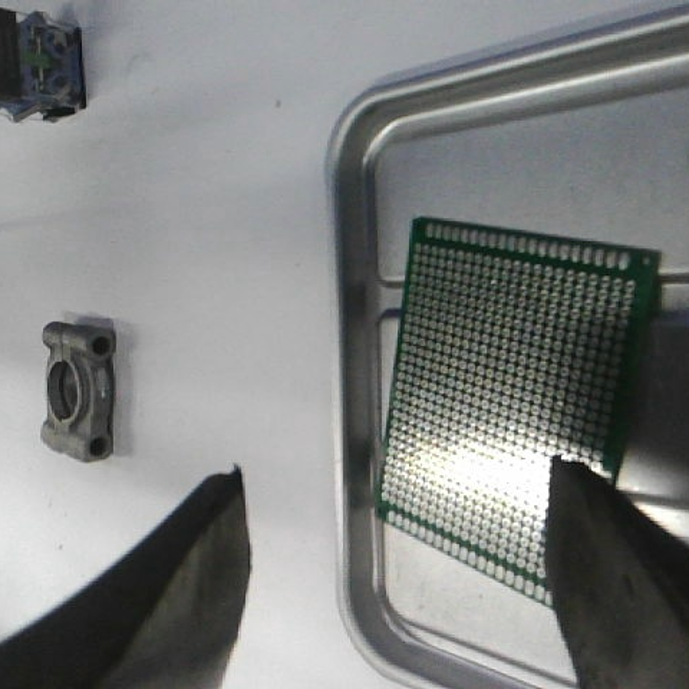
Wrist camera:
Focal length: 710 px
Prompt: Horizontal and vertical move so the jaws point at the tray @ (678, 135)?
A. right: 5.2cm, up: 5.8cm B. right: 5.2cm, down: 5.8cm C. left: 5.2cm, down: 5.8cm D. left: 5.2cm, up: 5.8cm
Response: A

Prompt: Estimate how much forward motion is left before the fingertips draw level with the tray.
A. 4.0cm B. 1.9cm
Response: A

